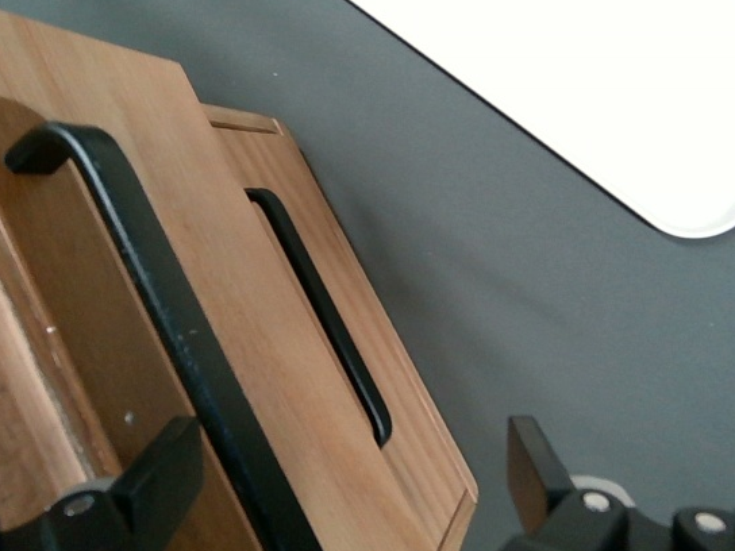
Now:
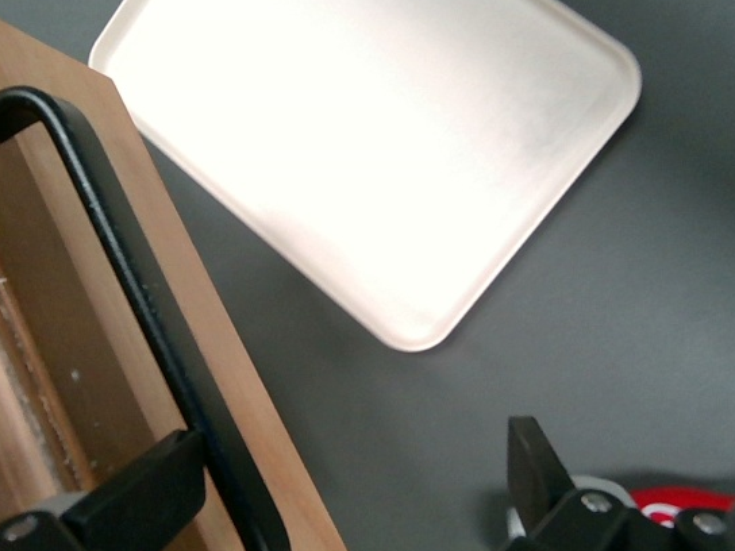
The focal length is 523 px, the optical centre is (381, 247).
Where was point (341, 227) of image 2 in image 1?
[599, 95]
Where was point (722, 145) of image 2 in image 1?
out of view
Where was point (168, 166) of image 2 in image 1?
[384, 40]
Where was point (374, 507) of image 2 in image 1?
[630, 413]
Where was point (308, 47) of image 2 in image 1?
out of view
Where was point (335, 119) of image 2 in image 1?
out of view
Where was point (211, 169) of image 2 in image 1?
[436, 38]
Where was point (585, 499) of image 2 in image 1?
on the gripper
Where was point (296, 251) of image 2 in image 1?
[541, 128]
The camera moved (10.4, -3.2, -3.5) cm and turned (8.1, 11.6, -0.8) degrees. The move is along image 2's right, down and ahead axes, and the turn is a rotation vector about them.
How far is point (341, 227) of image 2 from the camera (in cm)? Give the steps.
Same point in image 1: (599, 95)
Lens distortion: small
Corrected for the turn = (599, 95) rotated by (-8.1, -11.6, 0.8) degrees = (480, 181)
Parallax in x = 480 − 341 = 139 px
Pixels from centre = 480 − 381 = 99 px
Depth = (focal length × move right − pixels from centre × move ahead) ÷ parallax = (523 × 10.4 − 99 × (-3.5)) ÷ 139 = (5439.2 − (-346.5)) ÷ 139 = 5785.7 ÷ 139 = 41.6 cm
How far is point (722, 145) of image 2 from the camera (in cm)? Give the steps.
Same point in image 1: out of view, so can't triangulate
Estimated depth ≈ 36.1 cm
